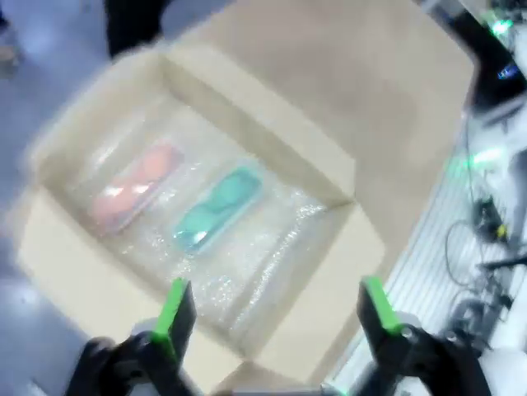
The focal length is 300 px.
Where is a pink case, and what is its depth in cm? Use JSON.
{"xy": [137, 186], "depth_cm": 42.7}
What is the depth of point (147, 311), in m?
0.322
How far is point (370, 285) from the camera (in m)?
0.129
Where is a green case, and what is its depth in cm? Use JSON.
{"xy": [219, 208], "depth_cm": 45.3}
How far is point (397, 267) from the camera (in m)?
0.681
